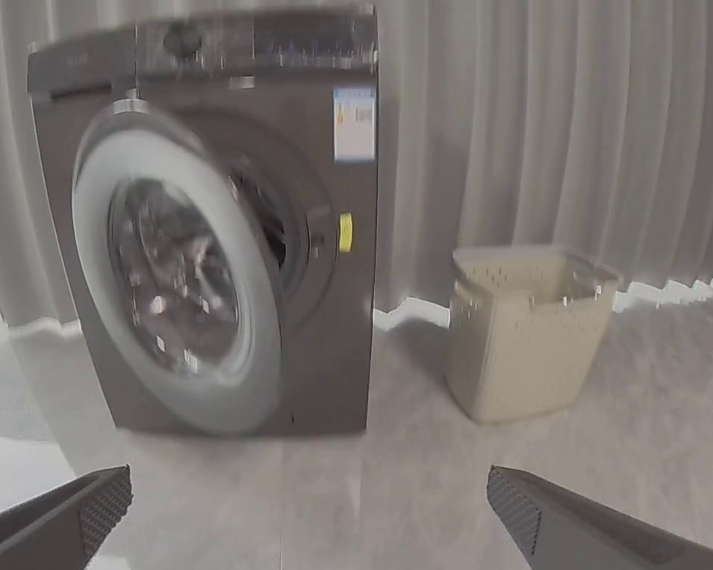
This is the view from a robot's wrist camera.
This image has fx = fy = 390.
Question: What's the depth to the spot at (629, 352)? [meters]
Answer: about 1.174 m

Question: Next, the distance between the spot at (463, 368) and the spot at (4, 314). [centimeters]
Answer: about 155.9 cm

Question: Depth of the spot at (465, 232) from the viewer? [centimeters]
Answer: about 127.1 cm

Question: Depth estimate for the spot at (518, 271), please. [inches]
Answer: about 40.2 in

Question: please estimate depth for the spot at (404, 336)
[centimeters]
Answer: about 126.8 cm

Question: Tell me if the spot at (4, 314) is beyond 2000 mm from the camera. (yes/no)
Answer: no

